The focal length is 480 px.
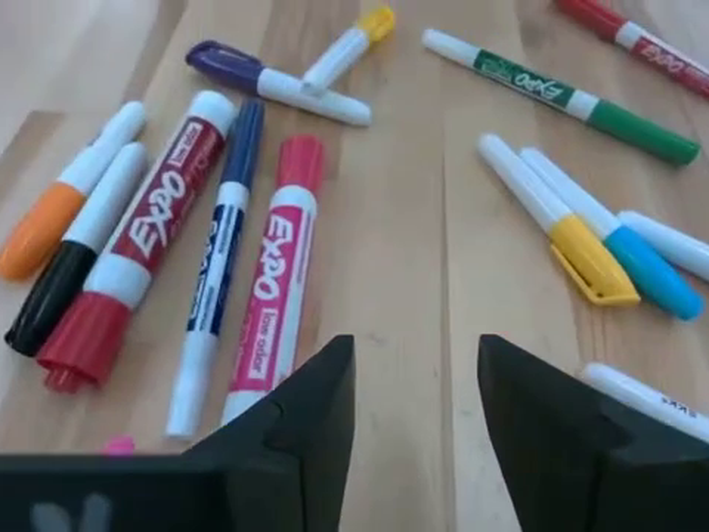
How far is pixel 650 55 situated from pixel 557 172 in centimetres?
11.5

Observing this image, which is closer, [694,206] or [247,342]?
[247,342]

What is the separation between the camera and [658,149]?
0.203m

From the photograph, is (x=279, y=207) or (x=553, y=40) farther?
(x=553, y=40)

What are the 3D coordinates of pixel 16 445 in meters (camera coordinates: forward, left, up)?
(0.137, 0.095, -0.050)

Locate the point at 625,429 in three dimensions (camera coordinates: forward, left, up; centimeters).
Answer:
(6.2, -3.6, -2.2)

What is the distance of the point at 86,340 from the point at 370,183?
0.370 feet

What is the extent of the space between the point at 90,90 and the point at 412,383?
18.9 centimetres

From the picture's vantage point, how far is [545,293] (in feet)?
0.554

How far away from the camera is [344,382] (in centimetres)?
8.6

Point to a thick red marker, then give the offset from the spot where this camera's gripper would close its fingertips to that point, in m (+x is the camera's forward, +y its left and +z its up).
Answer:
(139, 243), offset (0.046, 0.083, 0.026)

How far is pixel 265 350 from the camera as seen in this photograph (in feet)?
0.446

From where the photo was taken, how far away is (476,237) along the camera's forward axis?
18.1 centimetres

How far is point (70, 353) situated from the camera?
13.5 cm

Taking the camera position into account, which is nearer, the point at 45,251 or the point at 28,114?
the point at 45,251

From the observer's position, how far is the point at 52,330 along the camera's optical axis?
5.84 inches

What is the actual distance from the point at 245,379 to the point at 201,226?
0.071 m

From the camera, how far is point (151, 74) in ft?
0.734
